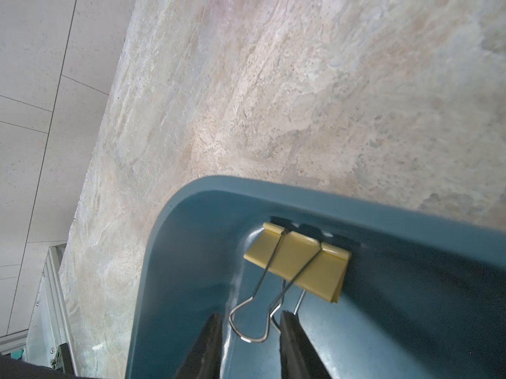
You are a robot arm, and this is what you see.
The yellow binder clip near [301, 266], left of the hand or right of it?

right

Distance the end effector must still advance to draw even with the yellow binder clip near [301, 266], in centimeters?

2.2 centimeters.

